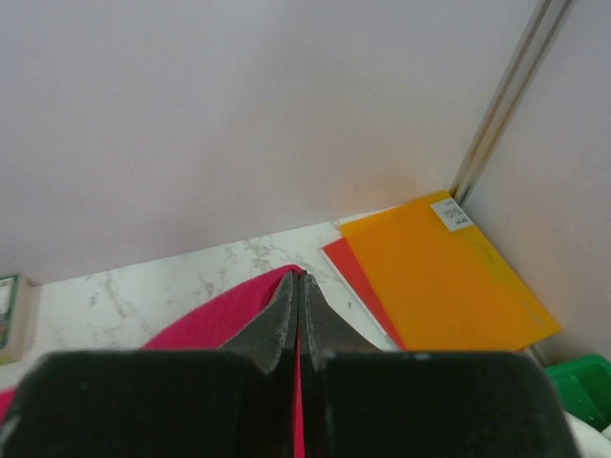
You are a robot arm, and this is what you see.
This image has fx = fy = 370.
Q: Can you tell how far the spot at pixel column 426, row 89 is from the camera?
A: 0.528 metres
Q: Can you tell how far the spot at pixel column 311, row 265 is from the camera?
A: 0.669 metres
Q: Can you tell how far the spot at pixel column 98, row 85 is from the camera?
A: 0.405 metres
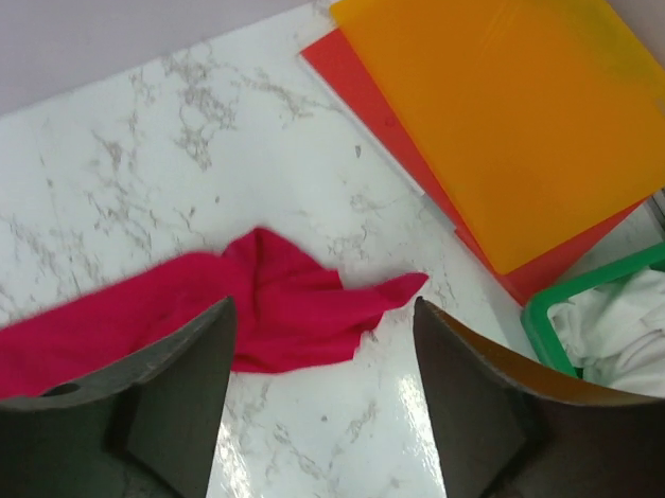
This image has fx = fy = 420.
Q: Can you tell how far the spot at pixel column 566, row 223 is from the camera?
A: 0.358 metres
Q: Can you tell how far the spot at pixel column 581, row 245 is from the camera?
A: 0.356 metres
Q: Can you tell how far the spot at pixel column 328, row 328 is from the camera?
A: 0.344 metres
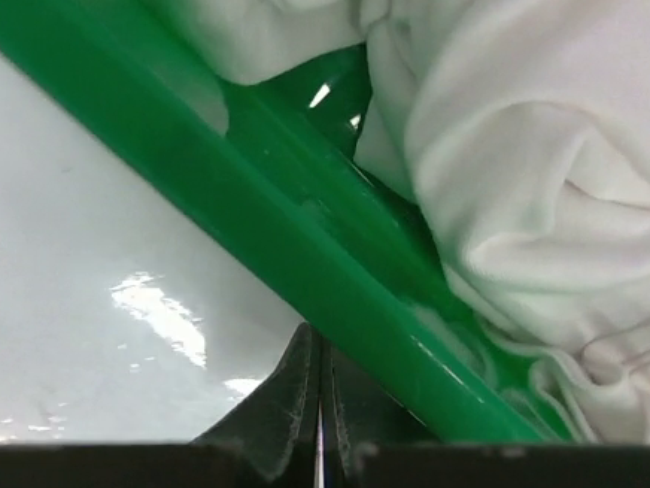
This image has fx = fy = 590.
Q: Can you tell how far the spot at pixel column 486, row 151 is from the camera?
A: 0.121 metres
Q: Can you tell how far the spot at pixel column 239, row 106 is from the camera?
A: 0.127 metres
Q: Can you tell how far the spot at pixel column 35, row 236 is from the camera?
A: 0.140 metres
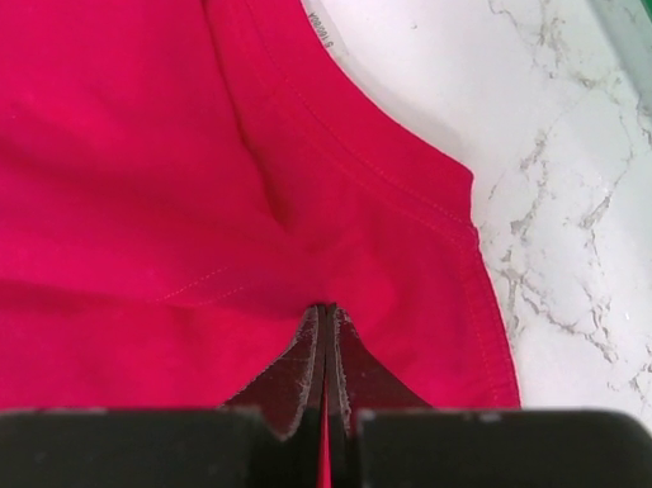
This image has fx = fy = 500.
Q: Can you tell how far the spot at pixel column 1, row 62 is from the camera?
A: 0.192 metres
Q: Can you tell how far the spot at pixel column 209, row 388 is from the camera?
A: 0.194 metres
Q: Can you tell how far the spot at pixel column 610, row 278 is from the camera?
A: 0.191 metres
